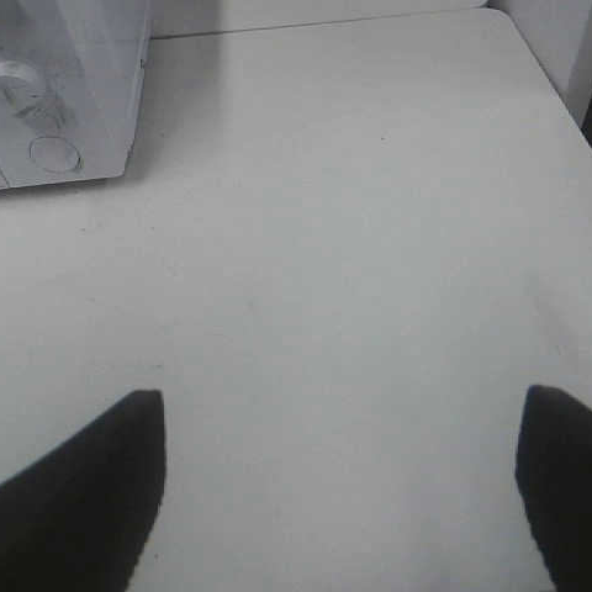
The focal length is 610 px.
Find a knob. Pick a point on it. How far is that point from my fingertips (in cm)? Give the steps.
Where the fingertips would meet: at (343, 431), depth ~ 12.0 cm
Knob: at (16, 85), depth ~ 42.0 cm
Ahead = object depth - fingertip depth = 42.0 - 12.0 = 30.0 cm
Right of the fingertips ~ -22.0 cm
Down from the fingertips ~ -15.7 cm
Straight-line distance = sqrt(ahead**2 + right**2 + down**2) = sqrt(30.0**2 + (-22.0)**2 + (-15.7)**2) = 40.4 cm
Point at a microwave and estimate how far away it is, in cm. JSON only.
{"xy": [47, 73], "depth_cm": 43.3}
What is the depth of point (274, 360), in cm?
41.0
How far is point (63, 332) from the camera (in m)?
0.432
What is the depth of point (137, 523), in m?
0.105
